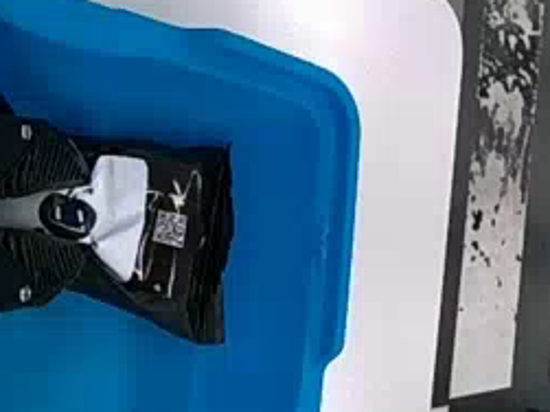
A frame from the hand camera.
1. What depth does the camera see the point at (509, 299) at?
1.84 meters
2. Is the point at (474, 71) in excess of 0.68 meters from the lens? (yes/no)
yes
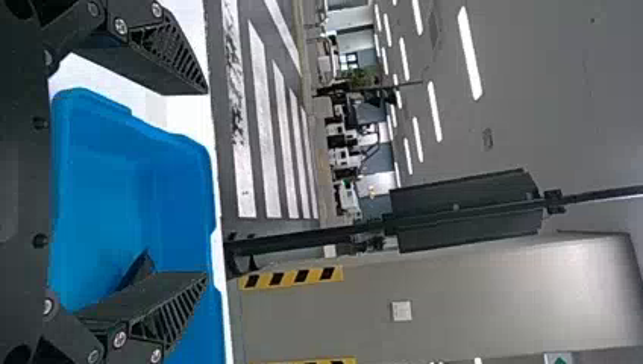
3. What depth does the camera see the point at (428, 322) at?
2.24 meters
4. Is the point at (469, 37) in excess of 2 meters from the lens? (yes/no)
yes
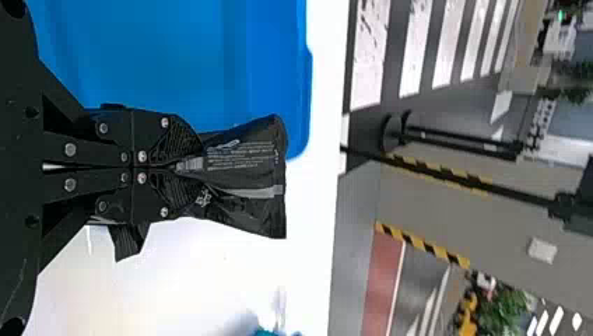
5. What depth does the camera see the point at (569, 48) at?
7.18 meters
6. Is the point at (434, 199) in excess of 4 meters from the lens? (yes/no)
no
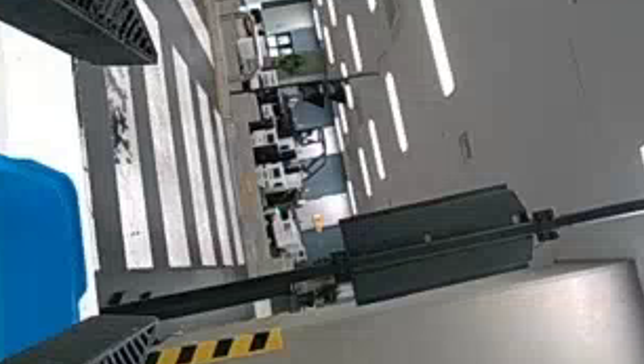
7. What depth does the camera see the point at (634, 137) at?
2.25 meters
8. Is the point at (51, 228) in excess of 0.2 meters from the lens? (yes/no)
yes
